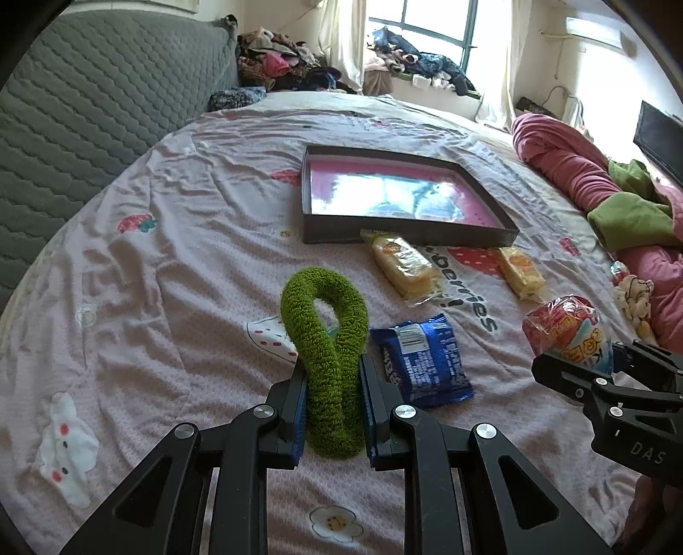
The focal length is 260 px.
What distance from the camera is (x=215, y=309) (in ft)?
0.660

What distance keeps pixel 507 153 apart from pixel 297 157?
87.9 cm

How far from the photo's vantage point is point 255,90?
3.367 ft

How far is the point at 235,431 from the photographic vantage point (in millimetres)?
68

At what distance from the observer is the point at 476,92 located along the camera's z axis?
6.652ft

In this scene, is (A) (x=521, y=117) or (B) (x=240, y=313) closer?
(B) (x=240, y=313)

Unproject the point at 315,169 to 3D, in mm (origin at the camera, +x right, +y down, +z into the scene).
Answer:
(-36, -204, 404)

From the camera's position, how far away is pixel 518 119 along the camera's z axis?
0.713 metres

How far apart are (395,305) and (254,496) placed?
0.200m

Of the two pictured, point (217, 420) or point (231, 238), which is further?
point (231, 238)

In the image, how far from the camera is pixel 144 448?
11.8 centimetres

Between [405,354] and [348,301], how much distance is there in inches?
2.78

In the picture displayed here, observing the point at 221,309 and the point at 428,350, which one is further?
the point at 221,309

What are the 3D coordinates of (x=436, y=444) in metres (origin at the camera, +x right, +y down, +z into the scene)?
(0.028, 0.043, 0.063)

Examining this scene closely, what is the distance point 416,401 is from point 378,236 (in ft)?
0.577

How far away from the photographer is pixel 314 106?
2.917 ft

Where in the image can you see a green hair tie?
(326,341)

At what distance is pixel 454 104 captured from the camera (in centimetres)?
214.5
